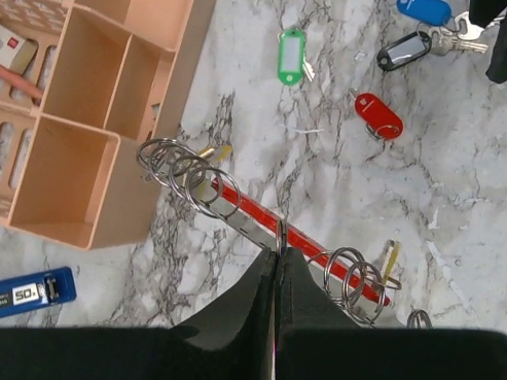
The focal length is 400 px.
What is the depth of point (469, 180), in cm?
34.5
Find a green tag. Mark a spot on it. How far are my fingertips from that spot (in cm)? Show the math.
Where the fingertips would meet: at (280, 257), depth ≈ 14.9 cm
Green tag: at (292, 39), depth ≈ 35.5 cm
Ahead = object depth − fingertip depth = 35.5 − 14.9 = 20.6 cm
Right of the fingertips ≈ 0.1 cm
Down from the fingertips ≈ -16.6 cm
Total distance = √(ahead² + right² + down²) = √(20.6² + 0.1² + (-16.6)²) = 26.5 cm
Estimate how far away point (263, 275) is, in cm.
11.1
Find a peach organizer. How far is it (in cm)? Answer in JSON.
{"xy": [55, 173], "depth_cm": 31.1}
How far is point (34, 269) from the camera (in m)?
0.370
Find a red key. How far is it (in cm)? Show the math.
Location: (384, 124)
Edges: (356, 97), (396, 137)
Span in the image = √((396 − 356)² + (137 − 97)²) = 57 px
Physical span ≈ 4.9 cm
Distance from the camera = focal length × physical span / span in the image = 400 × 4.9 / 57 = 34.4 cm
